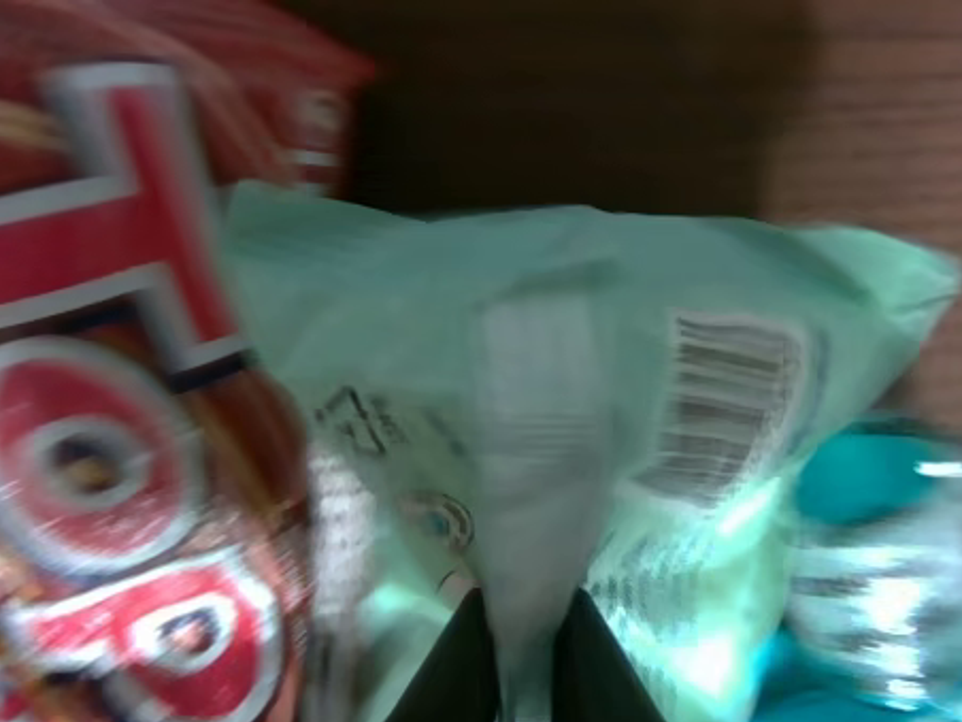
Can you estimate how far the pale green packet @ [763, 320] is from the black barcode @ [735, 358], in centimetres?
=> 0.6 cm.
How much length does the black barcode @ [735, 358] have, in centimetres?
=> 2.6 cm.
